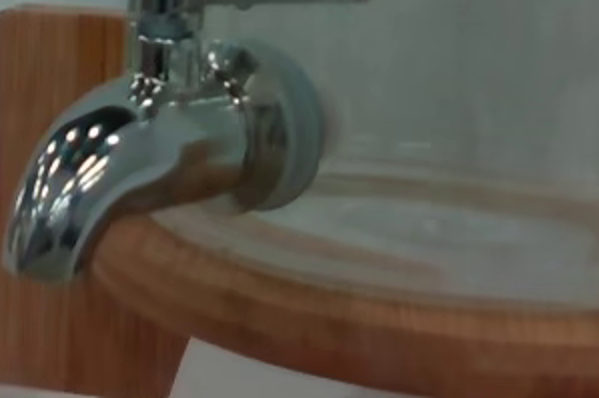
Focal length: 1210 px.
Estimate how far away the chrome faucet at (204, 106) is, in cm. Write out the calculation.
Real size ~ 3.9 cm
Edges: (129, 69), (317, 163)
Size in the image = sqrt((317 - 129)**2 + (163 - 69)**2) = 210 px
Depth = focal length * real size / size in the image = 1210 * 3.9 / 210 = 22.5 cm
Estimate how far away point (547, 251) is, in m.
0.221
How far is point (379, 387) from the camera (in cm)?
21.3
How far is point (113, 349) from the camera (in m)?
0.292
